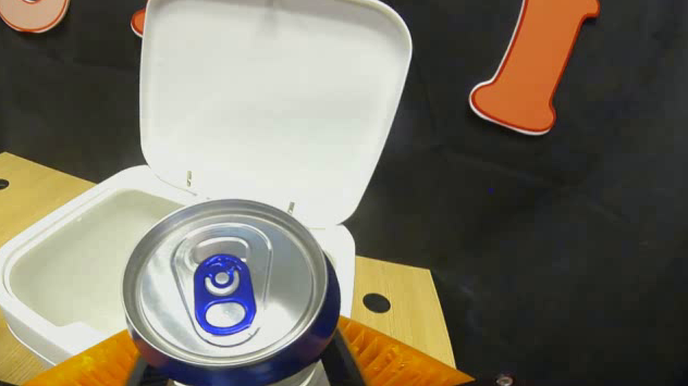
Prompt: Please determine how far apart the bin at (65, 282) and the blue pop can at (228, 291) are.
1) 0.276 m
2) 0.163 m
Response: 2

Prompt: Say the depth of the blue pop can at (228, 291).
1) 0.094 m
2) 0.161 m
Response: 1

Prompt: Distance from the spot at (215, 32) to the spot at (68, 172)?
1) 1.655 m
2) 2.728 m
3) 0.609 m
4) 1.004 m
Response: 3

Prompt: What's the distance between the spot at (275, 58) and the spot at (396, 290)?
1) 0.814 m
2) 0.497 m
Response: 2

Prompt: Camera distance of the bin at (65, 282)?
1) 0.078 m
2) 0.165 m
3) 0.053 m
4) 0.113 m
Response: 2

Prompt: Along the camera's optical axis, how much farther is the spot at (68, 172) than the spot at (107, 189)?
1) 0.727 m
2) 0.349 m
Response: 2

